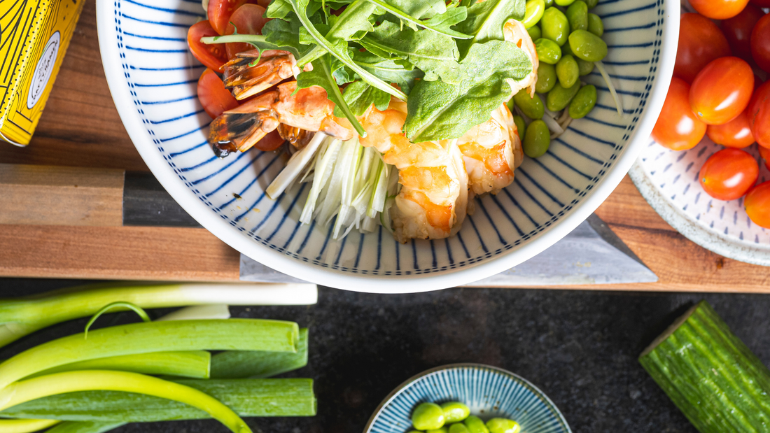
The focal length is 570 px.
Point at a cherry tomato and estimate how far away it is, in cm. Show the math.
Pixel: (677, 120)
Endpoints: (676, 77), (678, 150)
Apparent size = sqrt((678 - 676)^2 + (150 - 77)^2) = 73 px
Actual size ≈ 3.0 cm
Depth = focal length * actual size / apparent size = 570 * 3.0 / 73 = 23.4 cm
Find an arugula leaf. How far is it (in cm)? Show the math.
Pixel: (467, 95)
Endpoints: (407, 136), (523, 52)
Apparent size = sqrt((523 - 407)^2 + (136 - 52)^2) = 143 px
Actual size ≈ 4.3 cm
Depth = focal length * actual size / apparent size = 570 * 4.3 / 143 = 17.1 cm
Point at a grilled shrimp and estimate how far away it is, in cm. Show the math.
Pixel: (418, 177)
Endpoints: (372, 106), (449, 233)
Apparent size = sqrt((449 - 372)^2 + (233 - 106)^2) = 149 px
Actual size ≈ 4.9 cm
Depth = focal length * actual size / apparent size = 570 * 4.9 / 149 = 18.7 cm
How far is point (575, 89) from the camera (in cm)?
20.8
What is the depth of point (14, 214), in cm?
23.3
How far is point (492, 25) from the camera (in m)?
0.174
